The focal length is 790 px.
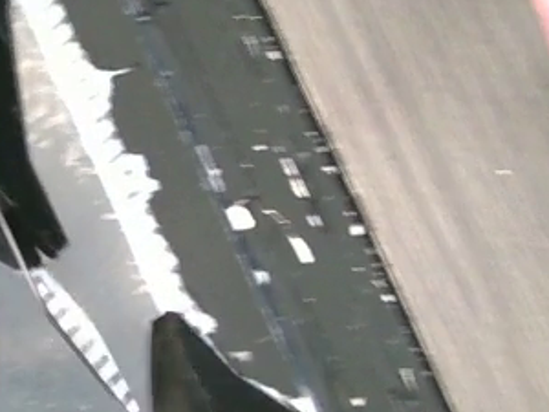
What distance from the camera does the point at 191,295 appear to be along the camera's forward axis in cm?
41.0

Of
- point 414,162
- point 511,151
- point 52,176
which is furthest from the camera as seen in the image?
point 52,176

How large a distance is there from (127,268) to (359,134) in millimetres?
157

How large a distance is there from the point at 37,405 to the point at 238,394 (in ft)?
1.51

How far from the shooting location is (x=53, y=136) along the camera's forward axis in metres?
0.44

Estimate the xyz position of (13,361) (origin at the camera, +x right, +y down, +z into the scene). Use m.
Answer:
(-0.179, 0.108, 0.521)

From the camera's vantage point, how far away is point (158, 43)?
15.04 inches

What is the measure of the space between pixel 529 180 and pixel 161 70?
17.1 cm

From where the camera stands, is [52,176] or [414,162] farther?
[52,176]

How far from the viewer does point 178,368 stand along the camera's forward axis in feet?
0.38

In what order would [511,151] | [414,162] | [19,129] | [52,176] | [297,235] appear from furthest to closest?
[52,176] → [297,235] → [414,162] → [511,151] → [19,129]

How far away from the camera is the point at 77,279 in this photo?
454mm

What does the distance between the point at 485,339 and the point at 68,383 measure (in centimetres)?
26.8

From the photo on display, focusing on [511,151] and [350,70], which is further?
[350,70]

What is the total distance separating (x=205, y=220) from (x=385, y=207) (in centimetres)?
9.2

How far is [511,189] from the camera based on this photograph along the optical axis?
0.32 metres

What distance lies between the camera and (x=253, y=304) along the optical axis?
1.275 feet

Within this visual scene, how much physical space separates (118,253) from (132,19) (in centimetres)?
12.8

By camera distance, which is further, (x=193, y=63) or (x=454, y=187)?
(x=193, y=63)

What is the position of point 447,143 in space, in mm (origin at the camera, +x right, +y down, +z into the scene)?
(62, -23, 323)

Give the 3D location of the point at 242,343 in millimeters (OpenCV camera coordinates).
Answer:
(-17, 68, 397)

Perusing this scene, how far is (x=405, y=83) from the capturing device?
1.068 feet

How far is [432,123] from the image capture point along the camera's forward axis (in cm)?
32.4
